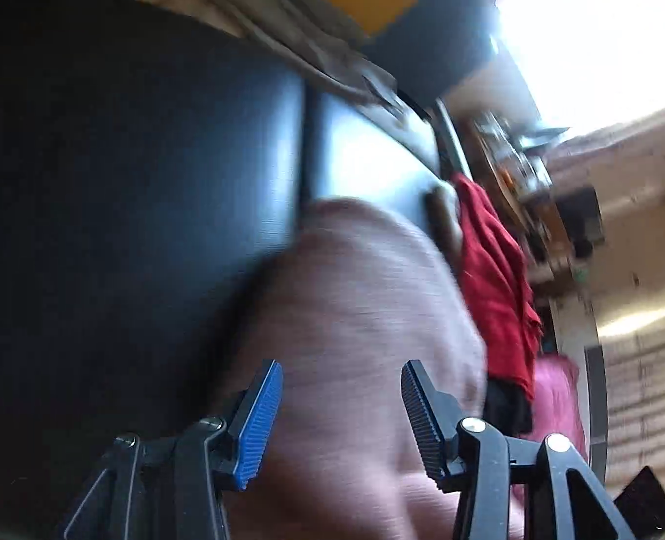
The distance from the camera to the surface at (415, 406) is 9.6 centimetres.
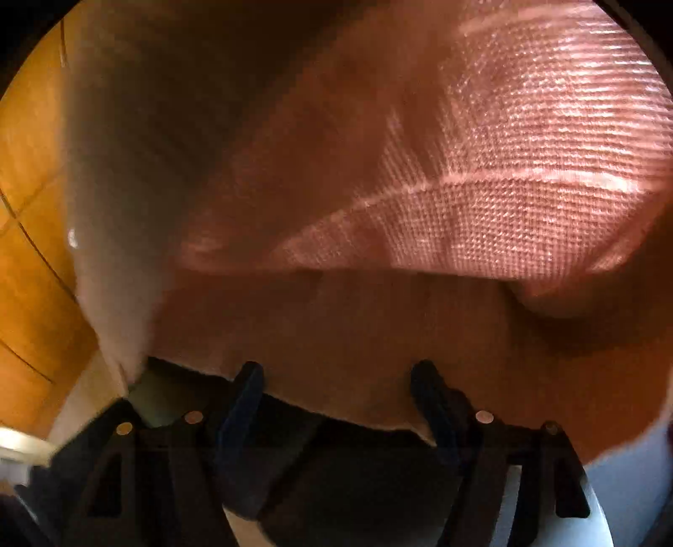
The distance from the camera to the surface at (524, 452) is 5.0 centimetres.
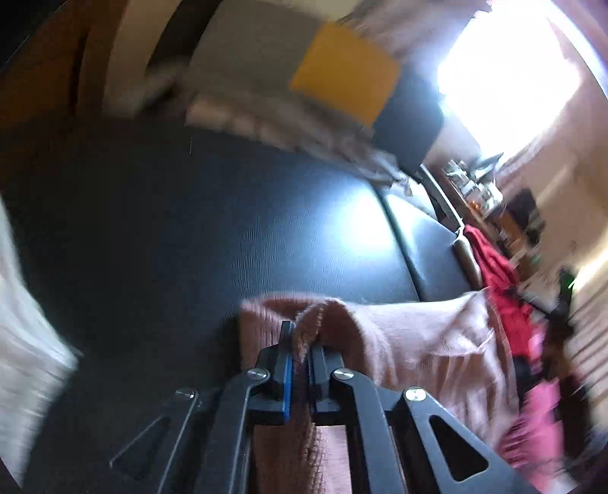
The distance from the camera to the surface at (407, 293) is 29.8 centimetres.
